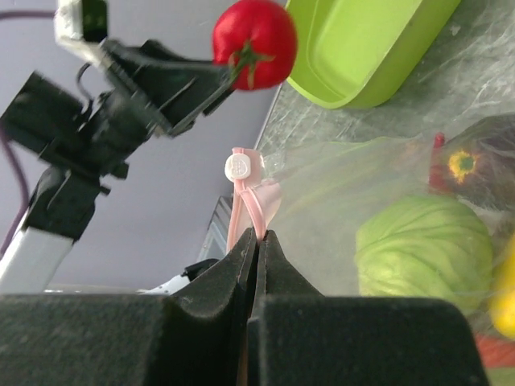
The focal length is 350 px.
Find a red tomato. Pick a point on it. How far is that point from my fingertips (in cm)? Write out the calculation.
Where the fingertips would meet: at (259, 235), depth ≈ 14.9 cm
Red tomato: at (253, 31), depth ≈ 29.8 cm
Ahead = object depth − fingertip depth = 29.8 − 14.9 = 14.9 cm
Right of the fingertips ≈ -1.1 cm
Down from the fingertips ≈ -15.6 cm
Distance = √(ahead² + right² + down²) = √(14.9² + (-1.1)² + (-15.6)²) = 21.6 cm
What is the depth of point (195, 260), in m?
0.91
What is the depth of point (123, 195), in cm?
74.1
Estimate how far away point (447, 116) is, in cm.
40.7
